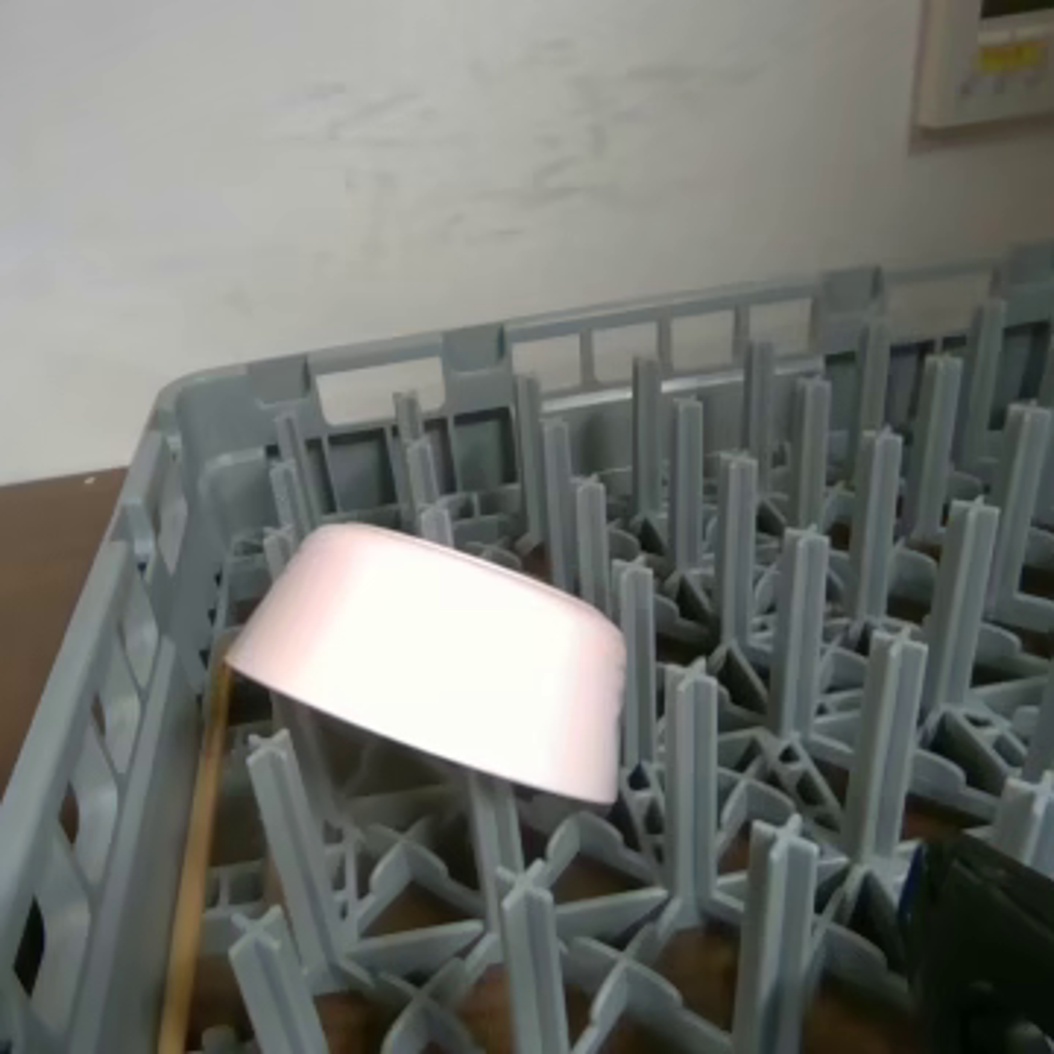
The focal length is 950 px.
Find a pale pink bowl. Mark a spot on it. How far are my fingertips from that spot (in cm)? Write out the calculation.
Where the fingertips would meet: at (428, 872), depth ~ 9.5 cm
Pale pink bowl: at (402, 633), depth ~ 23.7 cm
Forward = object depth - fingertip depth = 23.7 - 9.5 = 14.2 cm
Right of the fingertips ~ -0.7 cm
Down from the fingertips ~ -0.7 cm
Total distance = sqrt(forward**2 + right**2 + down**2) = sqrt(14.2**2 + (-0.7)**2 + (-0.7)**2) = 14.2 cm
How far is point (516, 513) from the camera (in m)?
0.483
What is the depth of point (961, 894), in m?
0.083
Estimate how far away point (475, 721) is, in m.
0.229
